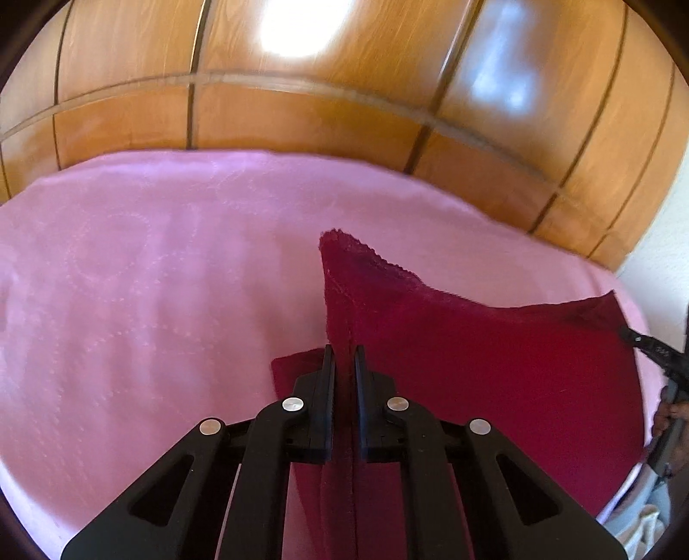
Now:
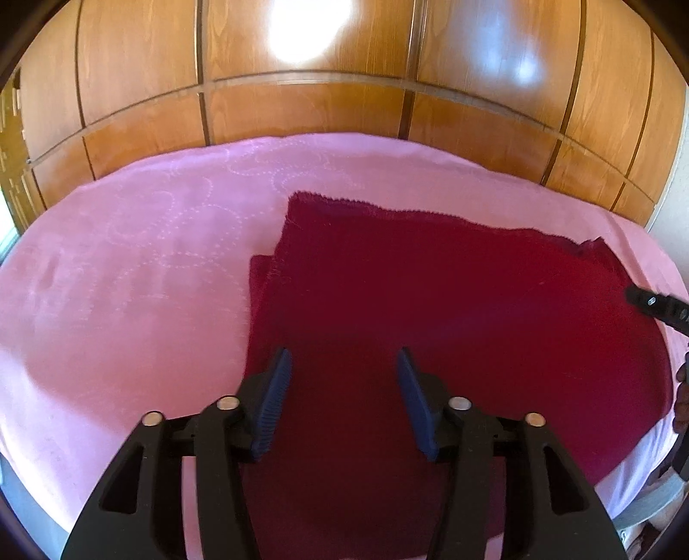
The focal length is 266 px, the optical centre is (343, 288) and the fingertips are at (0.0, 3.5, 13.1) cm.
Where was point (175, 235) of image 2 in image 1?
[155, 295]
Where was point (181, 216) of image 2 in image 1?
[161, 263]
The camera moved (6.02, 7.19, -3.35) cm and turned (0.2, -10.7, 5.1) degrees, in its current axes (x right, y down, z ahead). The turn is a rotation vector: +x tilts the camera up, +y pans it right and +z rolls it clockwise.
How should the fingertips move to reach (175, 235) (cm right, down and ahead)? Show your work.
Match in image 1: (155, 295)
Lens distortion: too large to triangulate
Depth by eye ≈ 23.1 cm
Right of the camera ≈ -17.4 cm
Down from the camera ≈ -5.4 cm
Offset = (right, down, depth) − fingertips = (-17.4, -5.4, 23.1) − (0.0, 3.5, 13.1) = (-17.4, -8.9, 10.0) cm
Is that point where the fingertips would close? no
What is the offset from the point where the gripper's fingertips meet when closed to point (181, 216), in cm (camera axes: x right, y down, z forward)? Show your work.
Match in image 1: (161, 263)
Lens distortion: too large to triangulate
Depth by eye ≈ 25.2 cm
Right of the camera ≈ -18.2 cm
Down from the camera ≈ -8.0 cm
Offset = (right, down, depth) − fingertips = (-18.2, -8.0, 25.2) − (0.0, 3.5, 13.1) = (-18.2, -11.5, 12.1) cm
Is that point where the fingertips would close? no
